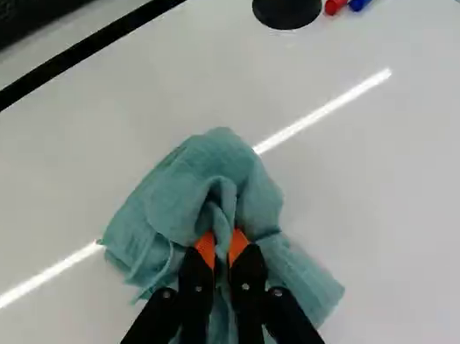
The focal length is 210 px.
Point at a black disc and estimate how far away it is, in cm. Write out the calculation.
Position in the image: (286, 7)
Endpoints: (252, 8), (322, 8)
Size in pixels = 322 - 252 = 70 px
True size ≈ 9.0 cm
Depth = focal length × true size / size in pixels = 210 × 9.0 / 70 = 27.0 cm
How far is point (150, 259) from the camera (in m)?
0.191
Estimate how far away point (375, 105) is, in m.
0.230
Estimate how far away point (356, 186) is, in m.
0.212
